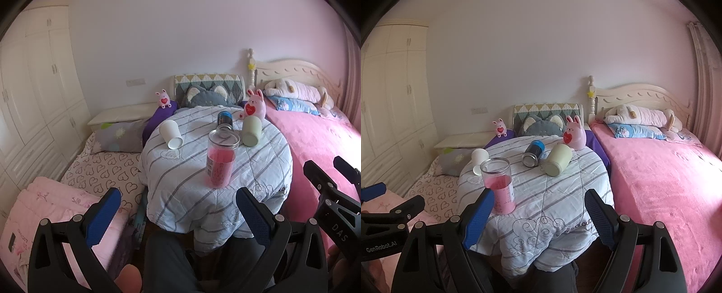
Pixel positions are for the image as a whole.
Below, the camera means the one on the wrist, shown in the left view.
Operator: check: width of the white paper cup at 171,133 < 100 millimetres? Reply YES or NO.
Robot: YES
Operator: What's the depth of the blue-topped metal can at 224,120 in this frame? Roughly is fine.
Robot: 477 millimetres
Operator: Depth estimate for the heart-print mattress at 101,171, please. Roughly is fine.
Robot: 1040 millimetres
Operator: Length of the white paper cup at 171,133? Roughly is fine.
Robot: 111 millimetres
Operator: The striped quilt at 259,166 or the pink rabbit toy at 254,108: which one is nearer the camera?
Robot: The striped quilt
